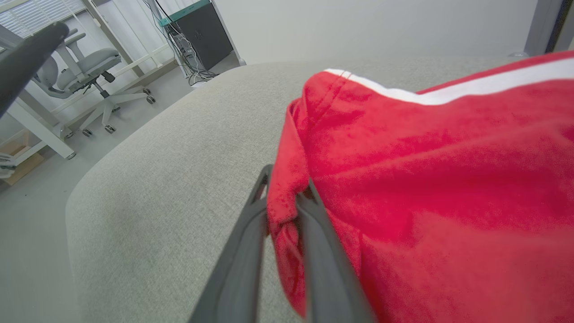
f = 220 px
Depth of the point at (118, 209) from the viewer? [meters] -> It's about 0.25 m away.
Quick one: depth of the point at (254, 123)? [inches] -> Estimated at 12 in.
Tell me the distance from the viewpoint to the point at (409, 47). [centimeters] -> I'd estimate 54 cm.
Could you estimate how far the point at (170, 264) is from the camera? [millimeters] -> The camera is 175 mm from the point at (170, 264).
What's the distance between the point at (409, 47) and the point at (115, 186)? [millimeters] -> Roughly 675 mm.
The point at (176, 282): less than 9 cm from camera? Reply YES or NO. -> NO
